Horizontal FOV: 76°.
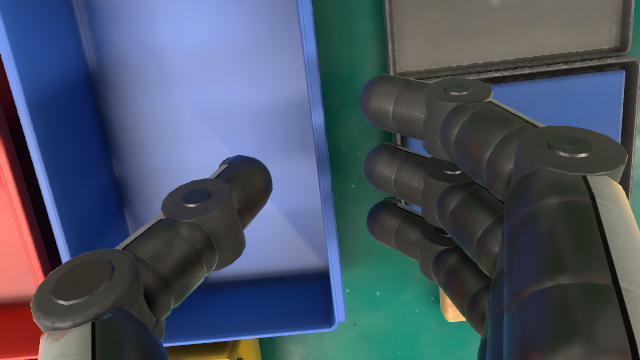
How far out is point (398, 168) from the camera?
12.2 centimetres

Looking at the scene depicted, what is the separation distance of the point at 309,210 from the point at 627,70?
6.41 inches

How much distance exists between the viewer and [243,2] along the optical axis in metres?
0.189

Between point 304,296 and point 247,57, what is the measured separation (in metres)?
0.120

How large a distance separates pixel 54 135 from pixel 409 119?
14.6 centimetres

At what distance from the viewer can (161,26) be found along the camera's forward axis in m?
0.192

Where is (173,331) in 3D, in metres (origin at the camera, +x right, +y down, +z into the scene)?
(-0.067, 0.070, 0.188)

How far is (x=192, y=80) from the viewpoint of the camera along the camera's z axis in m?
0.198

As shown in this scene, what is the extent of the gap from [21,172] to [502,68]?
213 millimetres

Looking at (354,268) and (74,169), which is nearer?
(74,169)

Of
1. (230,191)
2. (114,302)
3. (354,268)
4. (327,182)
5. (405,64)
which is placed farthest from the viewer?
(354,268)

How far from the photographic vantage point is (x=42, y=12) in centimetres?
16.8

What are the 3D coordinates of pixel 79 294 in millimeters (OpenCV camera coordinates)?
(-50, 24, 84)

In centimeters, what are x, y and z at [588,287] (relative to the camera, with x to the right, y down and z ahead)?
(3.1, 1.3, 4.8)

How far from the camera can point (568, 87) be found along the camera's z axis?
0.185 m

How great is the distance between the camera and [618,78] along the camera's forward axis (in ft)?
0.604

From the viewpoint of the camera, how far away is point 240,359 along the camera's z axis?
0.610 feet

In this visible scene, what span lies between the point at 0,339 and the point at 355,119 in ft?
0.668

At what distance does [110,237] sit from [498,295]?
18.2 centimetres

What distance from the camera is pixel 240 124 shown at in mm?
203

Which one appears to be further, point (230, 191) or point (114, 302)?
point (230, 191)

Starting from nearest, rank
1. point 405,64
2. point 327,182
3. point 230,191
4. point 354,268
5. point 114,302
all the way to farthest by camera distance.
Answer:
point 114,302 < point 230,191 < point 327,182 < point 405,64 < point 354,268
